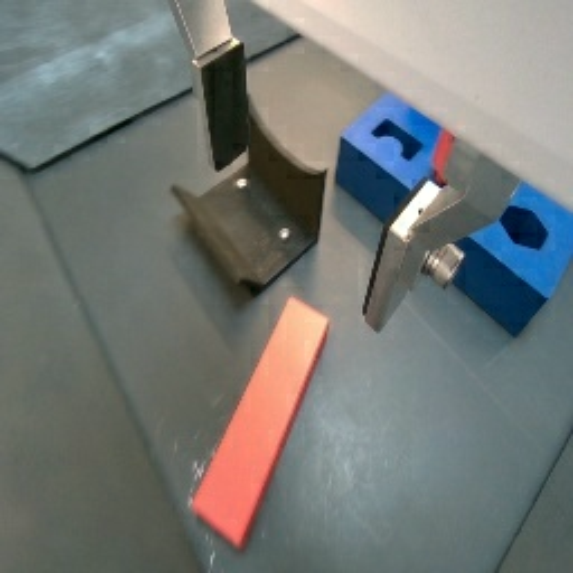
the point at column 477, row 256 camera depth (centimeters) ... 32.2
the point at column 536, row 495 distance from lens (centimeters) ... 26.8
farthest of the point at column 74, row 426 and the point at column 283, row 142 ... point at column 283, row 142
distance from camera to the point at column 186, row 180 (centimeters) ... 41.9
the point at column 139, row 392 to the point at column 186, row 180 straight line (centimeters) ... 20.3
